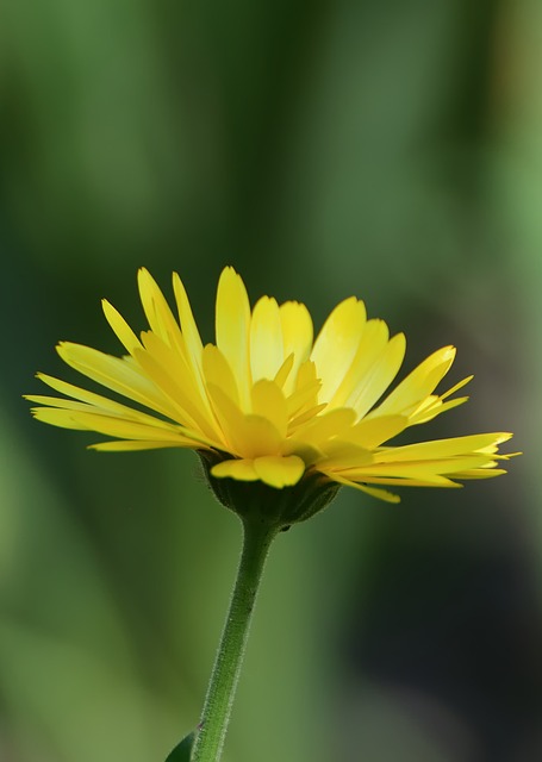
- How much does the green sepal at pixel [271, 497] measure along its longest side?
- Best guess, 1.4 centimeters.
- What distance separates the green stem from the camera?
- 16.0 centimeters, roughly.
- Give the 3D distance separating the pointed petal at pixel [235, 329] and the green stem at pixel [231, 643].
- 4.3 centimeters or so.
- What distance separates the pointed petal at pixel [235, 329] from the camera?
- Approximately 18.6 centimeters.
